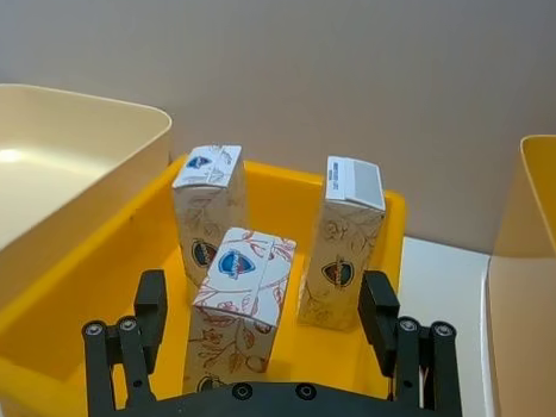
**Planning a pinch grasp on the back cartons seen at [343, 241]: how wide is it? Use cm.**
3.3 centimeters

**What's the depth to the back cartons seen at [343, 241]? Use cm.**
27.8 centimeters

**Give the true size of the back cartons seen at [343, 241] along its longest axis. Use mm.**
114 millimeters

